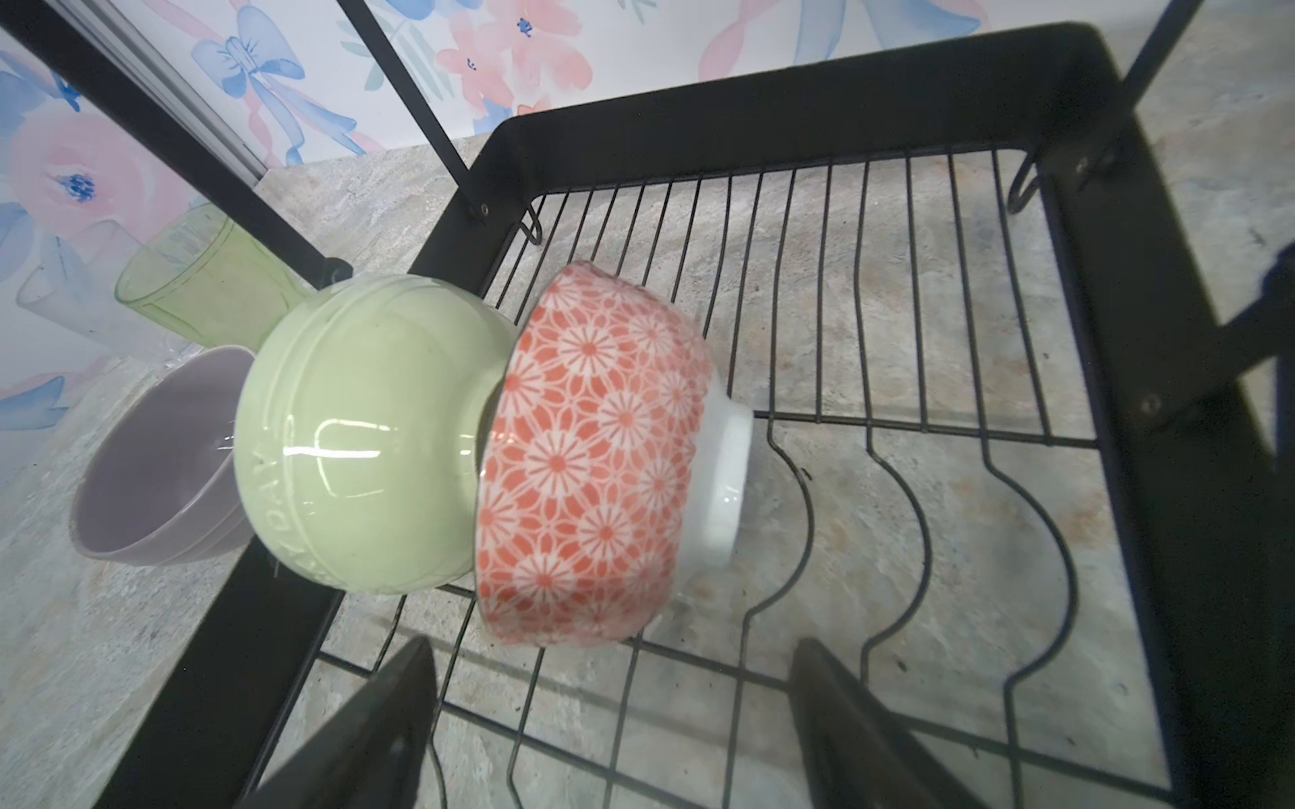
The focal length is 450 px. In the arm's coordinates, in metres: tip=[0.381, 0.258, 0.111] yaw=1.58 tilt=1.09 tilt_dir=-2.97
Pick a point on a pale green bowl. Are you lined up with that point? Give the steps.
Pale green bowl: at (365, 433)
Spot straight below the gripper: (682, 693)
Gap right in the image ≈ -0.067 m
Gap up in the image ≈ 0.055 m
Image right, in the arm's axes = (cos(yaw), sin(yaw)) = (cos(1.58), sin(1.58)) = (-0.009, 1.000)
Image up, in the arm's axes = (-sin(yaw), cos(yaw)) = (-1.000, -0.009)
Move = gap right · image right + gap up · image up = -0.067 · (-0.009, 1.000) + 0.055 · (-1.000, -0.009) = (-0.054, -0.067) m
Goal = tip + move = (0.381, 0.258) + (-0.054, -0.067) = (0.327, 0.191) m
Distance to move = √((-0.054)² + (-0.067)²) = 0.086 m
Lined up (within 0.02 m)? 0.086 ≥ 0.02, so no
